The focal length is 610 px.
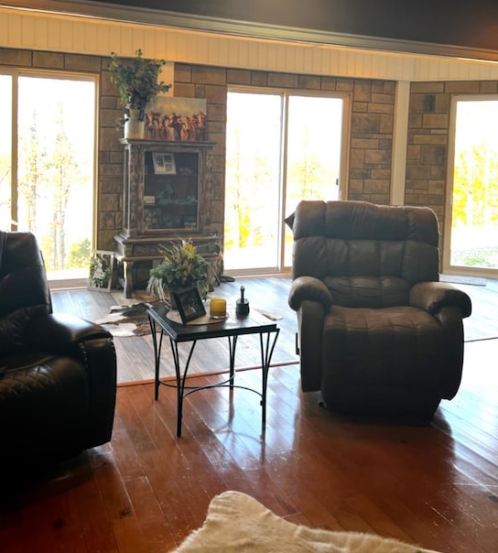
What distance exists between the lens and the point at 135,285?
19.5 ft

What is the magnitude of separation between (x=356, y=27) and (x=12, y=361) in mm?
2898

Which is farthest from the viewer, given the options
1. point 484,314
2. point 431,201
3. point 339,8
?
point 431,201

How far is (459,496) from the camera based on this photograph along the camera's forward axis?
2485mm

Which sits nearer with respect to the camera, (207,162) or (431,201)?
(207,162)

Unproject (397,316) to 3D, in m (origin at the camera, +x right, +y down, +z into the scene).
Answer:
(0.78, 0.21, 3.22)

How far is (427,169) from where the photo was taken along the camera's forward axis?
23.8 ft

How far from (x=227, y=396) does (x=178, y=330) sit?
752 millimetres

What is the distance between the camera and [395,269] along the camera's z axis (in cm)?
380

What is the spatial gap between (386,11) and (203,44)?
270 centimetres

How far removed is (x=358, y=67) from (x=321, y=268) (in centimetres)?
400

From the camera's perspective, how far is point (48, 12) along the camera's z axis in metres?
3.25

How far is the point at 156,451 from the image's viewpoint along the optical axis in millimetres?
2776

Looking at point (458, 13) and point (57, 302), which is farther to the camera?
point (57, 302)

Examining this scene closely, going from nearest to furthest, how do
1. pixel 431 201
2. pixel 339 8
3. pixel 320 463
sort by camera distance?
1. pixel 320 463
2. pixel 339 8
3. pixel 431 201

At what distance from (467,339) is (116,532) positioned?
3272mm

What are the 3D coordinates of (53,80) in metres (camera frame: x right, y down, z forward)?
(-1.89, -1.90, 5.86)

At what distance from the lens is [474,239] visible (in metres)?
7.22

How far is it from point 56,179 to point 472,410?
447cm

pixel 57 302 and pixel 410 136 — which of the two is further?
pixel 410 136

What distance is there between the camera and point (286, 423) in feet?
10.3

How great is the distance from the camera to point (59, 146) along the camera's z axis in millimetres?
6009

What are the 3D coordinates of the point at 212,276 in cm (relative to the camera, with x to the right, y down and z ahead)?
(-27, 0, 465)
